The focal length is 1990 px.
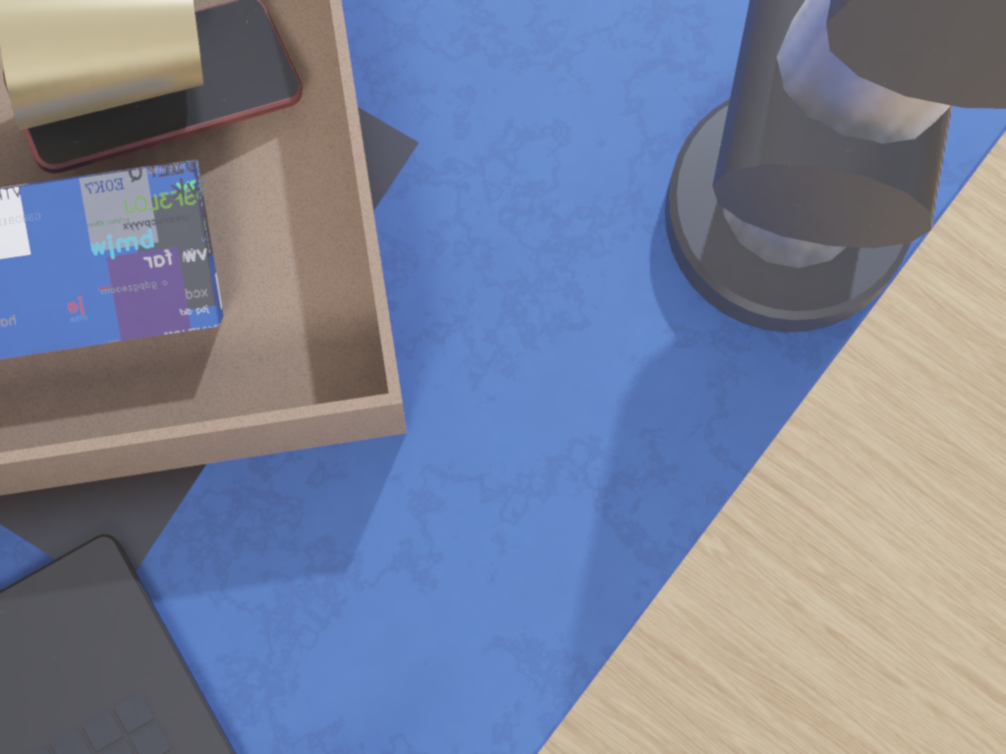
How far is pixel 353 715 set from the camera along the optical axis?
1.083m

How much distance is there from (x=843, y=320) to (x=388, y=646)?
31.7 cm

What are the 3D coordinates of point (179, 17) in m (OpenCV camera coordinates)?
(-0.172, -0.192, 1.057)

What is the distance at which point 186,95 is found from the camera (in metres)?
1.134

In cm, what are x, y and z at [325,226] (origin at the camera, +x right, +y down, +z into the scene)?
(-10.2, -8.7, 114.6)

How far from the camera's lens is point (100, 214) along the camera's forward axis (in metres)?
1.081

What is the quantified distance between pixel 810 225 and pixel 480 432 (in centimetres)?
23.8

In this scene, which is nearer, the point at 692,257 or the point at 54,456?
the point at 54,456

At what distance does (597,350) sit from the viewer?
1.134 metres

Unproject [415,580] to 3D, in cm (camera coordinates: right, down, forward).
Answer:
(-4.9, 11.3, 110.1)

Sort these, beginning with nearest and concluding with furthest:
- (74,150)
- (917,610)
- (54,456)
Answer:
(54,456)
(74,150)
(917,610)

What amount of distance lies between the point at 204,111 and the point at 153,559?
255mm

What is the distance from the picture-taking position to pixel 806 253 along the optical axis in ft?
3.557

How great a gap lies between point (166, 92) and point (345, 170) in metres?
0.119

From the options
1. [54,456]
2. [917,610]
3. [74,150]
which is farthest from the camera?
[917,610]

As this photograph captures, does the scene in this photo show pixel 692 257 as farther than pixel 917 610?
No

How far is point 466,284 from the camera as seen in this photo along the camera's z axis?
1.142m

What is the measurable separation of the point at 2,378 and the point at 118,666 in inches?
7.04

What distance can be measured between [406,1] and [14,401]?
0.328 metres

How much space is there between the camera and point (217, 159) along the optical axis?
1155 millimetres

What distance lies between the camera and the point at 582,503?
111.3 cm

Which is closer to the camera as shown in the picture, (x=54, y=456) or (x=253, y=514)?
(x=54, y=456)

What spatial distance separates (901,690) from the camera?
70.69 inches
